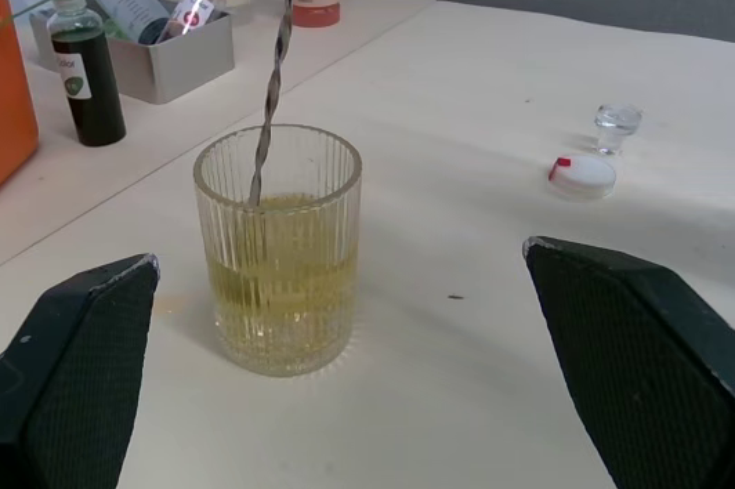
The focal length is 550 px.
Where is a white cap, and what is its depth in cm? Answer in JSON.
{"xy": [579, 176], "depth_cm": 35.8}
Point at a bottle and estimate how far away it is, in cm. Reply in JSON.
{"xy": [76, 31], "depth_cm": 38.5}
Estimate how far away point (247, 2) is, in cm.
64.4
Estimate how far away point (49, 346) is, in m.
0.07
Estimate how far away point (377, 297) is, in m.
0.29
